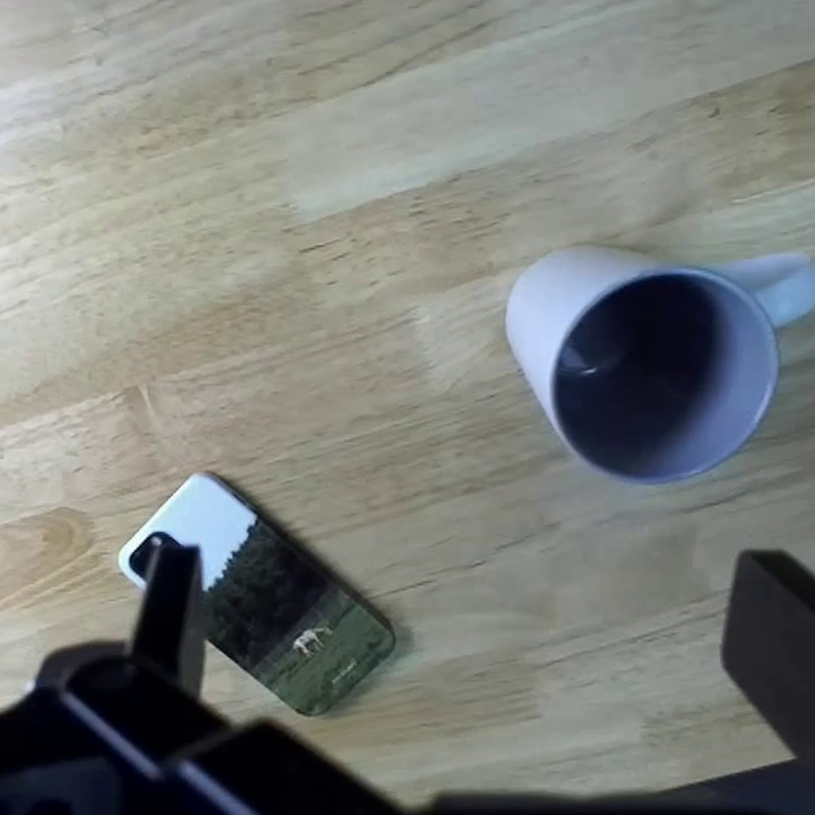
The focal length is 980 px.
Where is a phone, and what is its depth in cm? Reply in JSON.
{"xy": [295, 623], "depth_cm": 53.4}
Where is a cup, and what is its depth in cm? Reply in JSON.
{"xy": [563, 302], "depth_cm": 38.1}
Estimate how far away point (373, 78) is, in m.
0.45
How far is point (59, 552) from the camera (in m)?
0.53
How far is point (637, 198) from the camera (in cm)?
46.4
